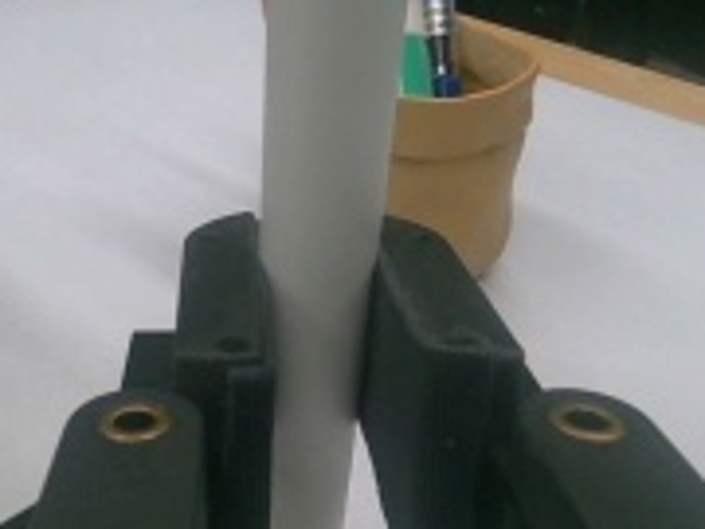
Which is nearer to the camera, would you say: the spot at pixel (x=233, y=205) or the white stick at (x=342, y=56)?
the white stick at (x=342, y=56)
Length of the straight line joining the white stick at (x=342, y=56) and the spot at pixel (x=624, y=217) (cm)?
about 29.0 cm
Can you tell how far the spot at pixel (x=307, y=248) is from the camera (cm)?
about 8.0 cm
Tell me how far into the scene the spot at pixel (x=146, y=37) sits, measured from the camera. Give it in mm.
about 469 mm
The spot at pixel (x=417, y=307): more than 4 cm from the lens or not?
yep
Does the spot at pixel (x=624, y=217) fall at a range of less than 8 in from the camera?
nope
